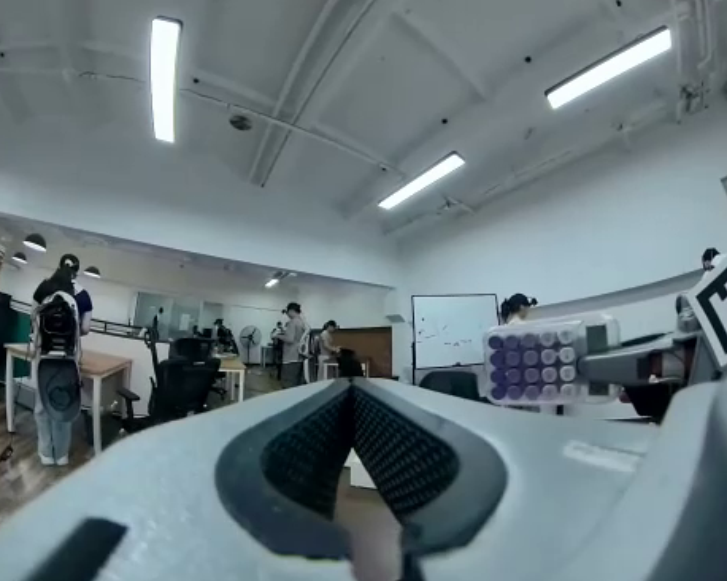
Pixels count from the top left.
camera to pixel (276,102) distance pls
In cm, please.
Around 185.0 centimetres.
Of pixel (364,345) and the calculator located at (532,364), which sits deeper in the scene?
Pixel (364,345) sits farther back.
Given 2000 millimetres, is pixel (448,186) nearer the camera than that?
No.
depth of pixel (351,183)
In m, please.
It's 3.338 metres away.
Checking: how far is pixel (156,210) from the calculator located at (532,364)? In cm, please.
358.6 centimetres
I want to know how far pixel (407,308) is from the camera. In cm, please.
Maybe 424.8 centimetres.
